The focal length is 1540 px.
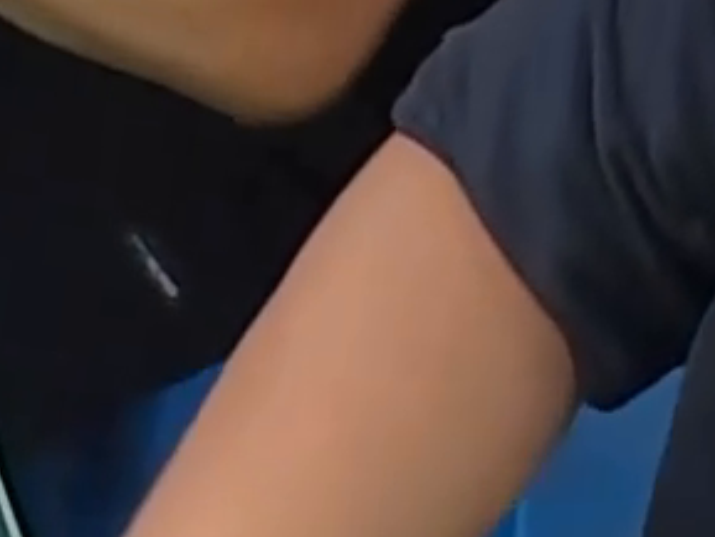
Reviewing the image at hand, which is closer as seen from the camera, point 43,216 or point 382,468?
point 382,468

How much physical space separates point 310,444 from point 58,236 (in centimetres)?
44.0

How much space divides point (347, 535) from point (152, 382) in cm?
50.4

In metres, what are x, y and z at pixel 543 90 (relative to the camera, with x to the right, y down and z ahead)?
(0.044, -0.042, 0.376)

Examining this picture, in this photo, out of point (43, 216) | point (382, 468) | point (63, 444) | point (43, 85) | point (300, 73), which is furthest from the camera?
point (63, 444)

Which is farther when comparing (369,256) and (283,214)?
(283,214)

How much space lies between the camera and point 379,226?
40.7cm

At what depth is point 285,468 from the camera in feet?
1.15

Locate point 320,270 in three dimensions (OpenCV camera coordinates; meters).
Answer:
(-0.010, 0.001, 0.405)

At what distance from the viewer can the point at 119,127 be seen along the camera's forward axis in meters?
0.71

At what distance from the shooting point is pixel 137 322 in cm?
81.7

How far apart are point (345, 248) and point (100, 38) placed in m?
0.20

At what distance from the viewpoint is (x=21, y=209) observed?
75.1cm

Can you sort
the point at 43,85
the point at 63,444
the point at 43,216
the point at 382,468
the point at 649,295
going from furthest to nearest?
the point at 63,444
the point at 43,216
the point at 43,85
the point at 649,295
the point at 382,468

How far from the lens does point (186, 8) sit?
0.56 m

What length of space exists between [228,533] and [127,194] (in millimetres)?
422

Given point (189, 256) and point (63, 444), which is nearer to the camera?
point (189, 256)

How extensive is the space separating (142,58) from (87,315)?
0.848 feet

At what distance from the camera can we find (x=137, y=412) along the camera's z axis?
860 millimetres

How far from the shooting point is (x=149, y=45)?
0.57 metres

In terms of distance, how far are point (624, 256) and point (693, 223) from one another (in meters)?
0.03

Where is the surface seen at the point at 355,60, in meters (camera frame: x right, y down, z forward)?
(-0.001, -0.081, 0.613)

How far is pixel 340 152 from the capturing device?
0.75 metres
